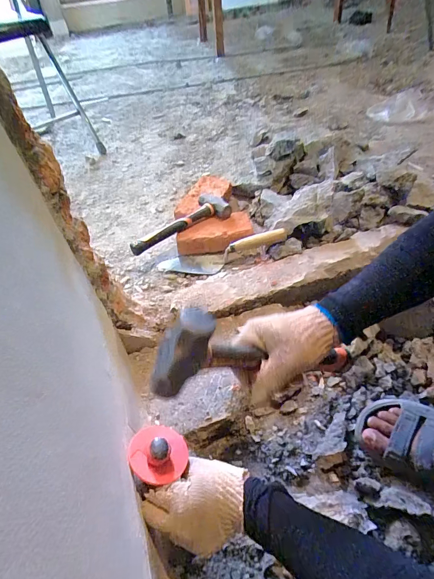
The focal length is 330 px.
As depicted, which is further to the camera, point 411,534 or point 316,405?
point 316,405

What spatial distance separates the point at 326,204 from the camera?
2.601 feet

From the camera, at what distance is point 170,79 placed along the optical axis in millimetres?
1923

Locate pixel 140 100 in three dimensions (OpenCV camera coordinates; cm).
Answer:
(-40.6, -100.0, 172.5)

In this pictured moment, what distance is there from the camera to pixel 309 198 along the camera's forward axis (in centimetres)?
80.7

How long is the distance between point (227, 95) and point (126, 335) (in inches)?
59.71

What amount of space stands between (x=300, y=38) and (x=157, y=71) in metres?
0.984

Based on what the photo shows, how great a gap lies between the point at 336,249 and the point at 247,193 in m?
0.363

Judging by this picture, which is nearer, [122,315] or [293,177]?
[122,315]

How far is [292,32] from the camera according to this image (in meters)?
2.239

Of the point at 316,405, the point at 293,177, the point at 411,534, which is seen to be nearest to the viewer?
the point at 411,534

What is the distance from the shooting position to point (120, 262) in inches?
34.78

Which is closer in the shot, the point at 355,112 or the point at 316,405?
the point at 316,405

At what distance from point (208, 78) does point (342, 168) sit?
125.2 centimetres

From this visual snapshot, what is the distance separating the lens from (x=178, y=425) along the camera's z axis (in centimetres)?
57.7

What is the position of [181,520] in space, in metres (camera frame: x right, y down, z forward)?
(-0.043, 0.273, 0.387)

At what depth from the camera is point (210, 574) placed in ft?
1.580

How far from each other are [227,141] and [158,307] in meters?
0.924

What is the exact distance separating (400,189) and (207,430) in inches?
28.86

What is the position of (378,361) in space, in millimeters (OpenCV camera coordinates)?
(318, 142, 644)

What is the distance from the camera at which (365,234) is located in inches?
31.91

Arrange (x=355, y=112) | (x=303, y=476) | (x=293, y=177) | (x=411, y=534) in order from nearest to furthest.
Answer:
1. (x=411, y=534)
2. (x=303, y=476)
3. (x=293, y=177)
4. (x=355, y=112)

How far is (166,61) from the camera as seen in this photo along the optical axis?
7.130ft
